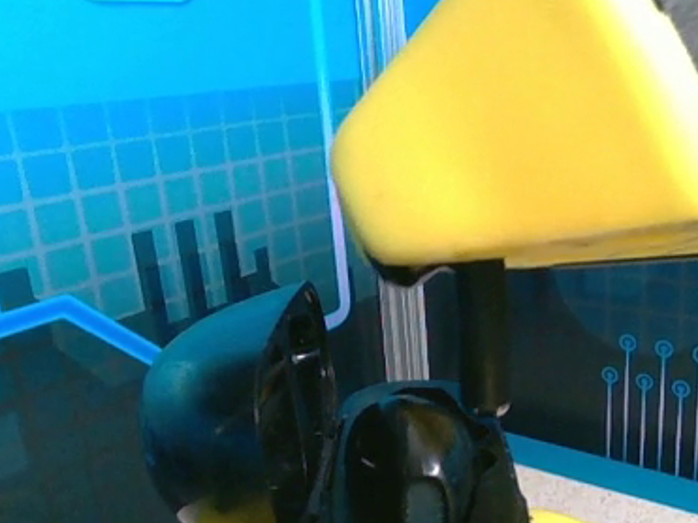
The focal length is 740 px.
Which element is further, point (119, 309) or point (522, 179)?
point (119, 309)

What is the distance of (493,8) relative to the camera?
0.212ft

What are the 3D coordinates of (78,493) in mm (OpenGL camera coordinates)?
(-217, -188, -603)

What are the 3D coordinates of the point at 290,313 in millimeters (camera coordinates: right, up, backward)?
(-7, -6, -87)

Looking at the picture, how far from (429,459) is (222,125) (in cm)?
64.4

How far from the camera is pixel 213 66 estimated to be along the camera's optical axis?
2.200ft

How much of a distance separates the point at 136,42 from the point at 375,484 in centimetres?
60.4

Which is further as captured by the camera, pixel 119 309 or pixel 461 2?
pixel 119 309

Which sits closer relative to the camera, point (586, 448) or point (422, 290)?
point (586, 448)

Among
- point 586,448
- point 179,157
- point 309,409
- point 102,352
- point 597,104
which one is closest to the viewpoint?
point 597,104

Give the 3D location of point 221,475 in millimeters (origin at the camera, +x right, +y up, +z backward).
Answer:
(-12, -20, -69)

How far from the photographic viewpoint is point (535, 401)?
0.808 m

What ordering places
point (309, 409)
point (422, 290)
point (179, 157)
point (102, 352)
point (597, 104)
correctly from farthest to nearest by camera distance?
point (422, 290)
point (179, 157)
point (102, 352)
point (309, 409)
point (597, 104)

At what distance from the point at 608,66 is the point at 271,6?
0.698 m

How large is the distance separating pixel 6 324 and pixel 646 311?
557mm

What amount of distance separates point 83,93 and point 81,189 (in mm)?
73

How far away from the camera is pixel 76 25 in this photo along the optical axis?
1.887ft

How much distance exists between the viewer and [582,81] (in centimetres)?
6.1

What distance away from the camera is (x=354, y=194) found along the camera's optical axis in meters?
0.077

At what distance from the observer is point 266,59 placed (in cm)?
71.6

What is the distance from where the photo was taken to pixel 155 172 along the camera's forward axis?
635 millimetres

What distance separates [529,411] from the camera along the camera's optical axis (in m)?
0.815

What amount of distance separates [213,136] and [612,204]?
64.0 centimetres
